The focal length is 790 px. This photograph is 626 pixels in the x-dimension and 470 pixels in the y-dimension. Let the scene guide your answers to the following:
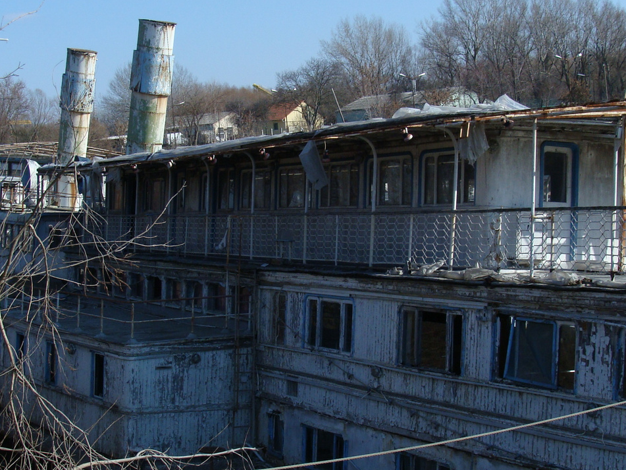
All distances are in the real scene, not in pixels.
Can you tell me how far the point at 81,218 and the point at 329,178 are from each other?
12.5m

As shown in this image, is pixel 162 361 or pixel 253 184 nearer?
pixel 162 361

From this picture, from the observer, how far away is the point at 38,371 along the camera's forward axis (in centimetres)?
1746

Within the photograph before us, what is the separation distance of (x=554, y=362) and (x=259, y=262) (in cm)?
743

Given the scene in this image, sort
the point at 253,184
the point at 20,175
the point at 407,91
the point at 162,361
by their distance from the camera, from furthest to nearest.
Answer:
the point at 407,91 > the point at 20,175 > the point at 253,184 > the point at 162,361

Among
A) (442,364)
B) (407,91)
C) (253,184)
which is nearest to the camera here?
(442,364)

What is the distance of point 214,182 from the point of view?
20016 millimetres

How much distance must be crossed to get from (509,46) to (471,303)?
47402mm

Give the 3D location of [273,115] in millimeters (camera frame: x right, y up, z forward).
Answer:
(-3540, 10732, 70548)

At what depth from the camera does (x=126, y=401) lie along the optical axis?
46.5 feet

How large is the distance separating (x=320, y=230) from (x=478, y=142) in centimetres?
473

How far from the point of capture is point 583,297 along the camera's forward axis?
1022 cm

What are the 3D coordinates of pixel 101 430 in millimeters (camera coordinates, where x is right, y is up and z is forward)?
(-3997, -3674, 14774)

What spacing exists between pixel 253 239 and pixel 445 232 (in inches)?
229

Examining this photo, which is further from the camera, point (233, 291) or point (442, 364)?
point (233, 291)

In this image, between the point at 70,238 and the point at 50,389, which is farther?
the point at 70,238

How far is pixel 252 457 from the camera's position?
14590 millimetres

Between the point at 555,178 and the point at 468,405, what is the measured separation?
440 centimetres

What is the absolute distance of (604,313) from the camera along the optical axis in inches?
397

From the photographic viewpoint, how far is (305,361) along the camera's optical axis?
1429 centimetres

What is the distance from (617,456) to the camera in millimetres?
9897

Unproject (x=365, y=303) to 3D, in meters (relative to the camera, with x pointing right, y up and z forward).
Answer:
(0.88, -1.15, 13.14)

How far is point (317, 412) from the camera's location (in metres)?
14.0
